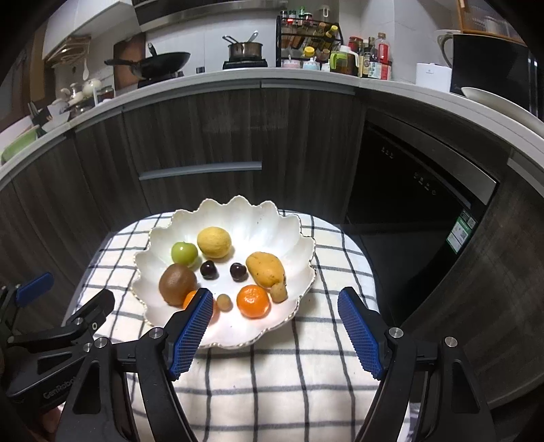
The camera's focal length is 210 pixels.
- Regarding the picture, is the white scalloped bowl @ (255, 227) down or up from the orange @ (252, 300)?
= up
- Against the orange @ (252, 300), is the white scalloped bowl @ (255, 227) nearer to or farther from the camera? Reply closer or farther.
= farther
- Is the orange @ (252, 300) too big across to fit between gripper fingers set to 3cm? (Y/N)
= Y
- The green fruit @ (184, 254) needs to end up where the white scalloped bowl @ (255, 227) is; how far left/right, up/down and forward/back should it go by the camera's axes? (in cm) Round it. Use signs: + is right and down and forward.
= (11, -4, 8)
